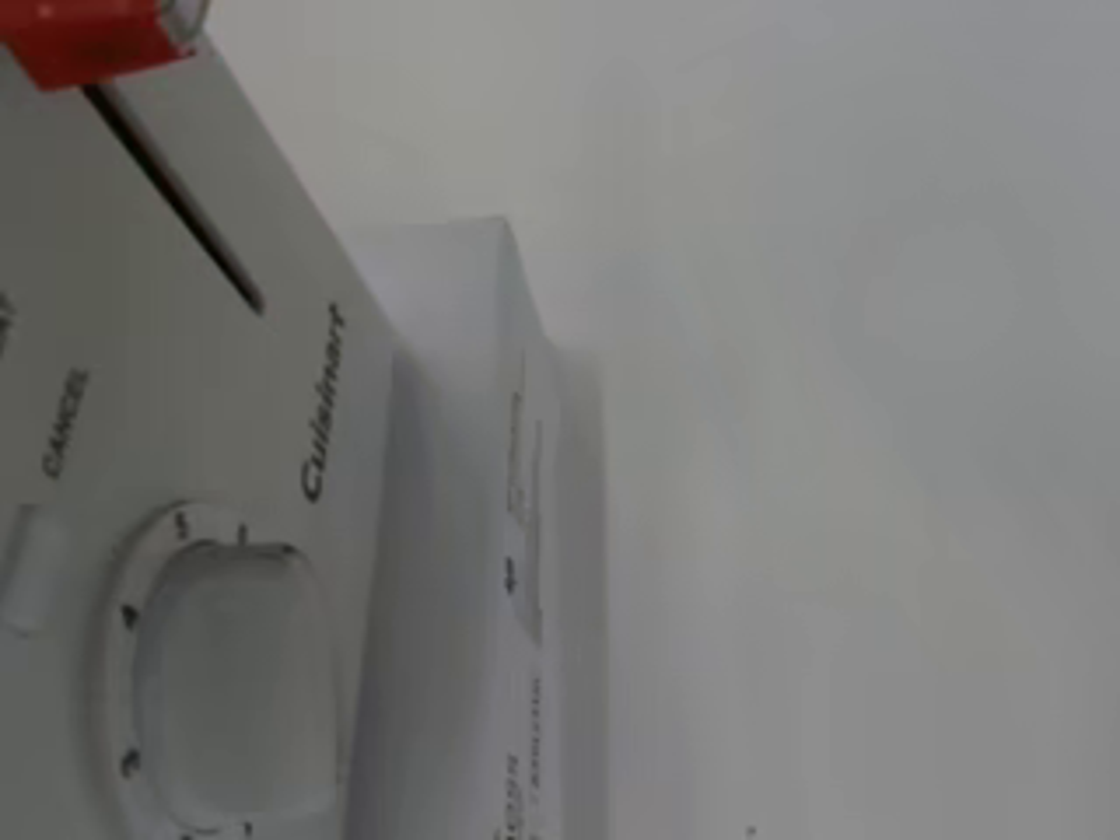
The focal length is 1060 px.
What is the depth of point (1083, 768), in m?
0.238
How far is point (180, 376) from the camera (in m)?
0.156
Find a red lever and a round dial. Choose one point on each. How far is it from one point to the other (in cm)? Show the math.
Red lever: at (106, 36), depth: about 11.4 cm
Round dial: at (211, 684), depth: about 13.9 cm
Difference in the image plane: about 7.5 cm
Depth difference = 13.9 - 11.4 = 2.5 cm
Distance = sqrt(difference in the image plane^2 + depth difference^2) = sqrt(7.5^2 + 2.5^2) = 7.9 cm
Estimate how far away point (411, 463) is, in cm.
23.8
